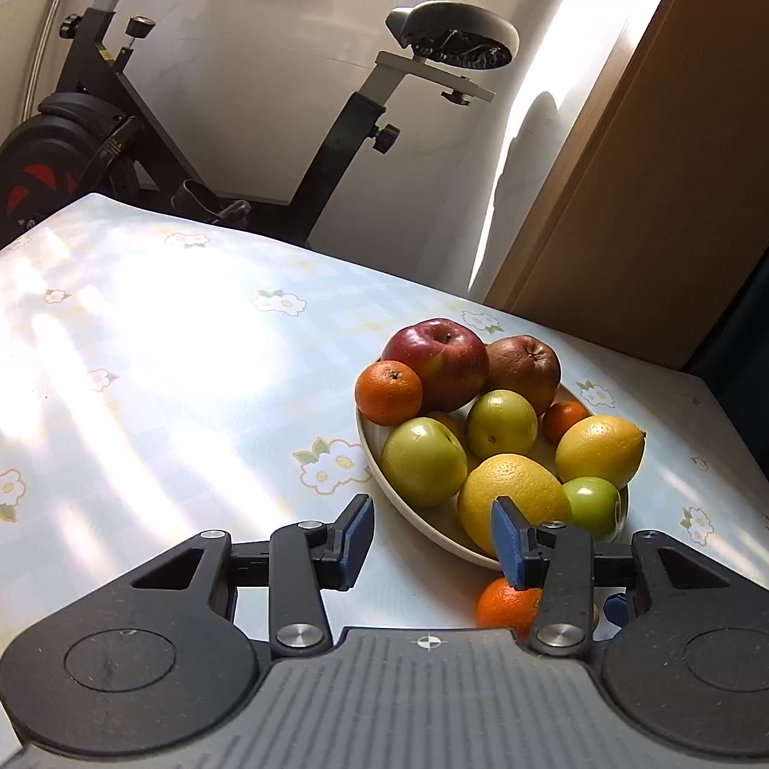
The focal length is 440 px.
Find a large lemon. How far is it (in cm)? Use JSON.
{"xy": [601, 447], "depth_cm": 26.6}
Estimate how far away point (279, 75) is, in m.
0.752
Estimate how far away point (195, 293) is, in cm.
31.4
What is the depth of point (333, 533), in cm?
10.6
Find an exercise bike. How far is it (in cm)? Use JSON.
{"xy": [111, 142], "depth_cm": 52.9}
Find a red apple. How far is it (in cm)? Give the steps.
Position in the image: (446, 354)
Endpoints: (413, 325), (470, 400)
Size in the image = √((470 - 413)² + (400 - 325)²) = 94 px
Physical size ≈ 5.9 cm
Distance = focal length × physical size / size in the image = 440 × 5.9 / 94 = 27.6 cm
